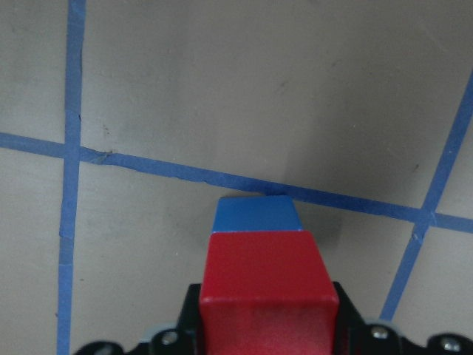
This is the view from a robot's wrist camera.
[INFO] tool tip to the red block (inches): 1.5
